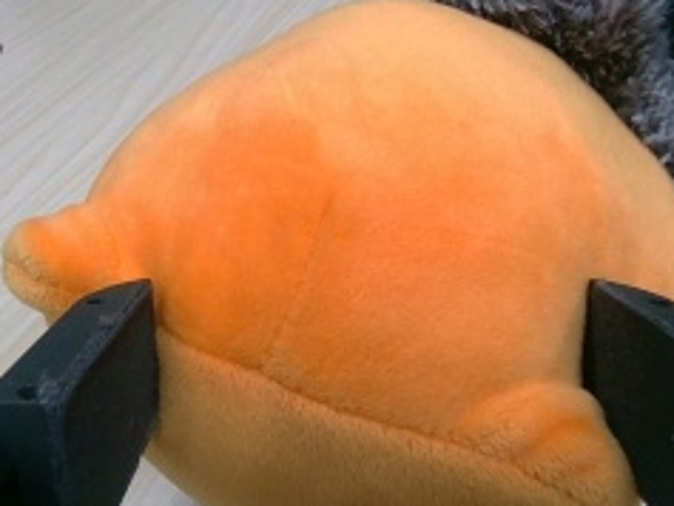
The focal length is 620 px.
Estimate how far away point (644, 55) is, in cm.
12.9
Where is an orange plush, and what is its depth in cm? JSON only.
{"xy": [373, 200], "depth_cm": 8.6}
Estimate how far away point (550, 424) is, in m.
0.080
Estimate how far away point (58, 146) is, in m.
0.304
